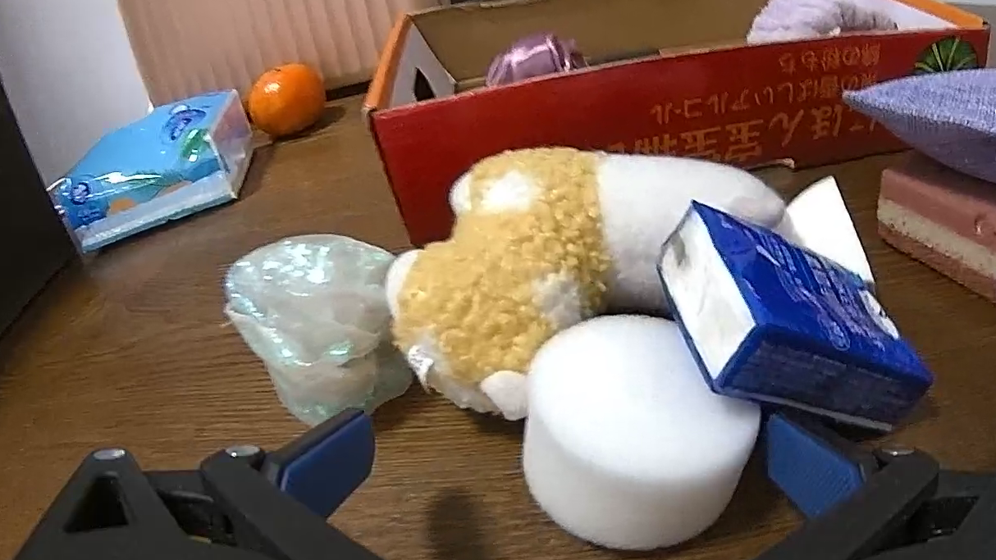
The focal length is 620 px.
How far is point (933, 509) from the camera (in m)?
0.080
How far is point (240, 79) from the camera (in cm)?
48.1
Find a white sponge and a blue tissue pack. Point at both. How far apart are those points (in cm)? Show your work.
White sponge: pixel (637, 457), depth ≈ 13.1 cm
Blue tissue pack: pixel (778, 323), depth ≈ 12.9 cm
Difference in the image plane ≈ 4.3 cm
Depth difference = 13.1 - 12.9 = 0.2 cm
Total distance = sqrt(difference in the image plane^2 + depth difference^2) = sqrt(4.3^2 + 0.2^2) = 4.3 cm
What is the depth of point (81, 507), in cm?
6.5
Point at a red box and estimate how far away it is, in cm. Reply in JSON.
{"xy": [678, 83], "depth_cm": 25.2}
